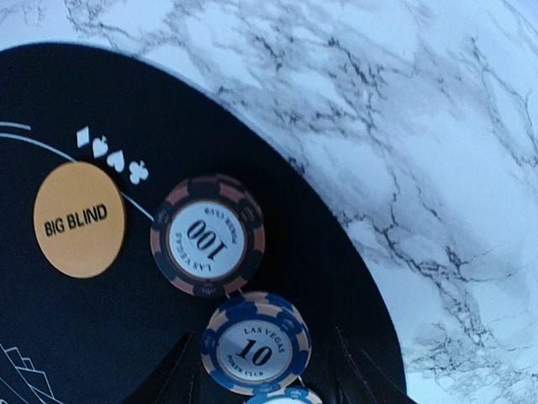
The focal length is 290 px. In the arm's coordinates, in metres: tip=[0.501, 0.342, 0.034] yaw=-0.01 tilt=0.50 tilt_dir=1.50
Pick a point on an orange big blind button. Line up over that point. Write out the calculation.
Orange big blind button: at (79, 209)
Spot straight below the gripper: (265, 346)
Offset right in the picture ≈ -0.076 m
Offset up in the picture ≈ 0.049 m
Picture right, in the arm's axes = (cos(yaw), sin(yaw)) = (cos(-0.01), sin(-0.01)) = (1.000, -0.010)
Picture up, in the arm's axes = (-sin(yaw), cos(yaw)) = (0.010, 1.000)
Move = offset right · picture right + offset up · picture up = -0.076 · (1.000, -0.010) + 0.049 · (0.010, 1.000) = (-0.076, 0.050) m
New position = tip + move = (0.501, 0.342) + (-0.076, 0.050) = (0.425, 0.392) m
Distance to move = √((-0.076)² + 0.050²) = 0.091 m
Lined up before the move (within 0.02 m)? 0.091 ≥ 0.02, so no
